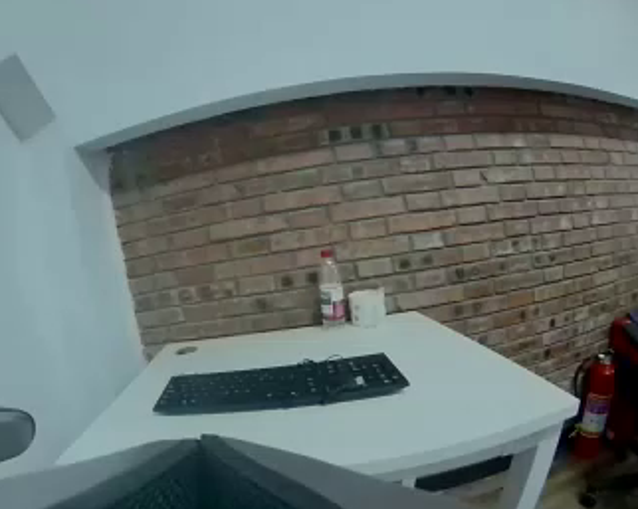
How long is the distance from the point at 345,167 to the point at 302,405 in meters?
0.696

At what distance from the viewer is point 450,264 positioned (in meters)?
1.003

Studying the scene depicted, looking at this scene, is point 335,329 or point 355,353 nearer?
point 355,353

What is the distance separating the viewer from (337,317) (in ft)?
2.791

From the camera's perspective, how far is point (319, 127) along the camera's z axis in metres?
0.920

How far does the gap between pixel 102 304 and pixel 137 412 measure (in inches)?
15.63

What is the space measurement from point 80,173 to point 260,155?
535 mm

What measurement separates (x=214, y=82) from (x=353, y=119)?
1.390ft

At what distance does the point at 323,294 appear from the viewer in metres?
0.855

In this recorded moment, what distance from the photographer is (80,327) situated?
0.621 meters

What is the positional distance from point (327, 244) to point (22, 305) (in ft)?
2.814

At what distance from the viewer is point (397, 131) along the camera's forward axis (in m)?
0.963

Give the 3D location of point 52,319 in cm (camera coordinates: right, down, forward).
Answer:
(-67.9, 15.9, 56.3)

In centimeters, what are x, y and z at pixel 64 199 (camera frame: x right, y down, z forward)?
(-64.0, -17.3, 59.8)

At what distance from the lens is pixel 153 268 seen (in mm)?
838

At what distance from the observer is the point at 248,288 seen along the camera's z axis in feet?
2.929

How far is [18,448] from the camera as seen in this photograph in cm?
7.5

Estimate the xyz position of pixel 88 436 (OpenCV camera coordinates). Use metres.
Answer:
(-0.367, 0.310, 0.345)

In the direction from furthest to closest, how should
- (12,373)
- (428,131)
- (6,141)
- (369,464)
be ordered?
1. (428,131)
2. (6,141)
3. (12,373)
4. (369,464)

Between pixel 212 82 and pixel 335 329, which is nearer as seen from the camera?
pixel 212 82

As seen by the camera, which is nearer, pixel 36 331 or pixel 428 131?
pixel 36 331

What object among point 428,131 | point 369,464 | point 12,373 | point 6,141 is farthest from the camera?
point 428,131

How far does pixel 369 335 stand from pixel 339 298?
13.0cm
